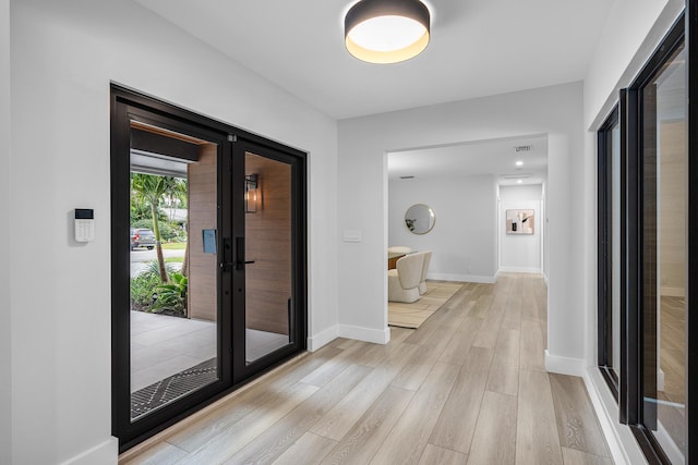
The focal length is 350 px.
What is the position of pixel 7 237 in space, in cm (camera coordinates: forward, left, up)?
(117, 115, -2)

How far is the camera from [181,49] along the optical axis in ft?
7.27

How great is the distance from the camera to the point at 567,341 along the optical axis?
3000 millimetres

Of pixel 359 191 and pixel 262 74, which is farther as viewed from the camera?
pixel 359 191

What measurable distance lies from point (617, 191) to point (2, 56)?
3.10 meters

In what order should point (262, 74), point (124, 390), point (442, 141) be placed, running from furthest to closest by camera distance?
point (442, 141) > point (262, 74) > point (124, 390)

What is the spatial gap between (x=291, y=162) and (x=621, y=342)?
2.91 m

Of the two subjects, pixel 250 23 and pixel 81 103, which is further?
pixel 250 23

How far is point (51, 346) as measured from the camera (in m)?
1.59

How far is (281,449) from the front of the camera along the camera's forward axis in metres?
1.99

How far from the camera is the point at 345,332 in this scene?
13.1ft

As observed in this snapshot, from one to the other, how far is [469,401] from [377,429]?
2.56ft

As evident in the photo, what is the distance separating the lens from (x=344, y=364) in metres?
3.23

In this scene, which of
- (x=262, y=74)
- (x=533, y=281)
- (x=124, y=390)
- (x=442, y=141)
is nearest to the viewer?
(x=124, y=390)

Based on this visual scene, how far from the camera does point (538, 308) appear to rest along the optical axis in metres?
5.36

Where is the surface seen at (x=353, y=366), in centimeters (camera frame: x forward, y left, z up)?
(318, -5, -123)

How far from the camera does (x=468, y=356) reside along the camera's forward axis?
3408mm

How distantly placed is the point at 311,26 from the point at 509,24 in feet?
4.11

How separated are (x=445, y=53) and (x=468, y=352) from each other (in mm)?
2772

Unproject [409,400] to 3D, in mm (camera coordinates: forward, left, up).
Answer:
(2553, -448, -1242)

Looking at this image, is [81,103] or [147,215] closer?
[81,103]

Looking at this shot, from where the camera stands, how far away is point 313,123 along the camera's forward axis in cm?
363

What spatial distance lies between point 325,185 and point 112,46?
2.28 m
